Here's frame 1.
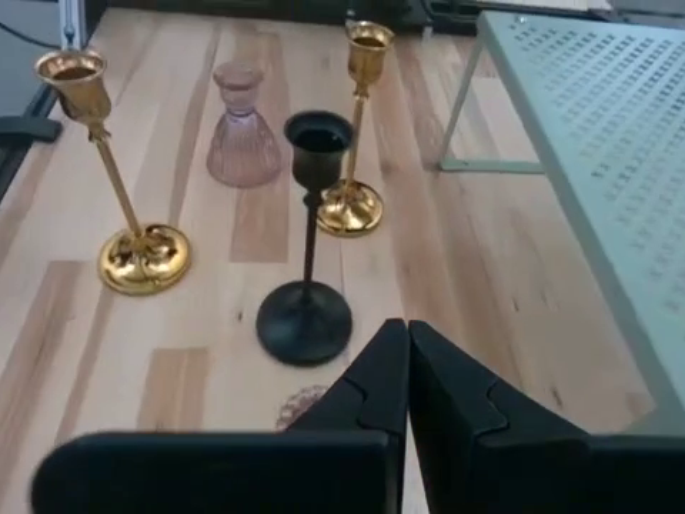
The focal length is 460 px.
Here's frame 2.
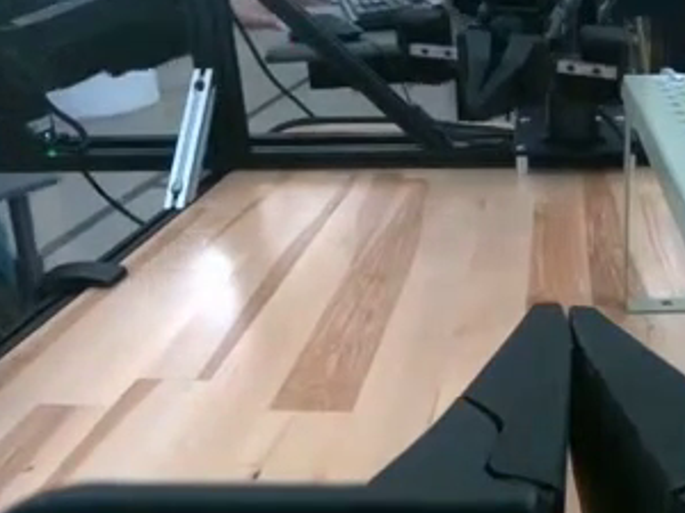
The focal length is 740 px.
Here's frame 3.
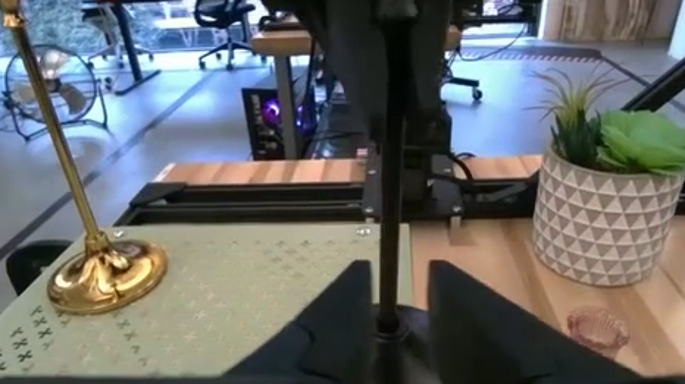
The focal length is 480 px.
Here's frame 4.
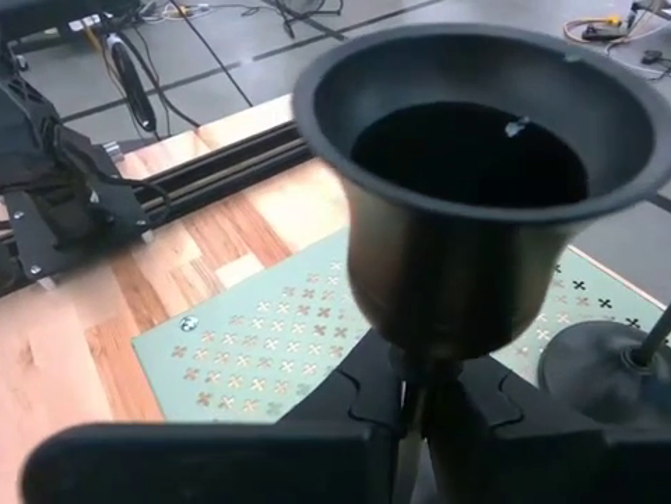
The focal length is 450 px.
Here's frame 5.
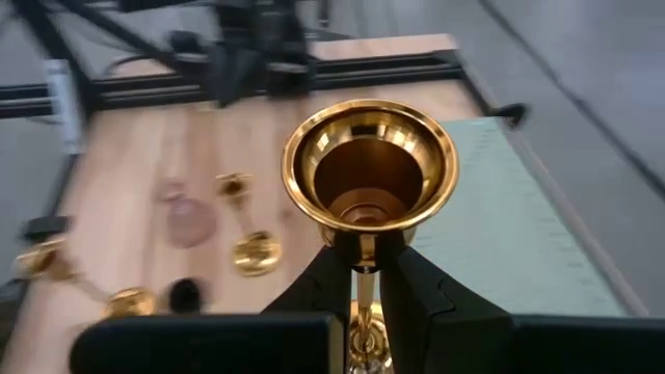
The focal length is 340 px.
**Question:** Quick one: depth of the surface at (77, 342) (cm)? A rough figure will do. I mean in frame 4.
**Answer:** 44

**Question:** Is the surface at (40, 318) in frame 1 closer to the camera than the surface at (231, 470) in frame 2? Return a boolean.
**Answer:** true

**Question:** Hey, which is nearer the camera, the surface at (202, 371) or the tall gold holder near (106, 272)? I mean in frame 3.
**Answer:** surface at (202, 371)

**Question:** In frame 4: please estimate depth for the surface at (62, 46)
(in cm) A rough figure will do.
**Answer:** 359

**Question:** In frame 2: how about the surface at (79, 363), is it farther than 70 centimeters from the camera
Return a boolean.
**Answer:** false

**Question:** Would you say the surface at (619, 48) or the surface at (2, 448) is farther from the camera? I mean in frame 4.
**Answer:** surface at (619, 48)

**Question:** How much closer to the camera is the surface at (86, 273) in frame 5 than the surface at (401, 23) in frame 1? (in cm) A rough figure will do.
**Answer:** 18

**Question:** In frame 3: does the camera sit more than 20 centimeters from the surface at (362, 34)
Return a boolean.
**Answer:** false

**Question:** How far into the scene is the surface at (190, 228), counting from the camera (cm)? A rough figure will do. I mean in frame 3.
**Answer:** 35

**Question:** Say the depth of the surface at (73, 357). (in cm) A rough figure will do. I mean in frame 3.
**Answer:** 25

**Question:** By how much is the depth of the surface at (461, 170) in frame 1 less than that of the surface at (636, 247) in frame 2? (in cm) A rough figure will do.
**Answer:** 8

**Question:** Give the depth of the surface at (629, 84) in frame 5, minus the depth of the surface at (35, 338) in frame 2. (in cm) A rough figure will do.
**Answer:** 171

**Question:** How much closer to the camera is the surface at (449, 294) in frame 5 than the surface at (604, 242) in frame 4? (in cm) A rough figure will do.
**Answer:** 155

